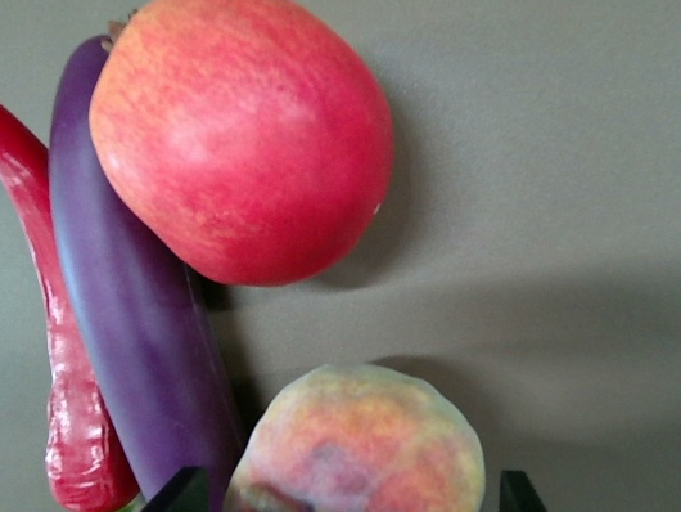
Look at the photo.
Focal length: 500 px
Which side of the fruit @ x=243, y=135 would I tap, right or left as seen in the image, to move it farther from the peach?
right
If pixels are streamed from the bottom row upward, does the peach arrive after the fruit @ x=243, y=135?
no
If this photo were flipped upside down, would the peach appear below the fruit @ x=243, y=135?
no
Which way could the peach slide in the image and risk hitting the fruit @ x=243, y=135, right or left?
left
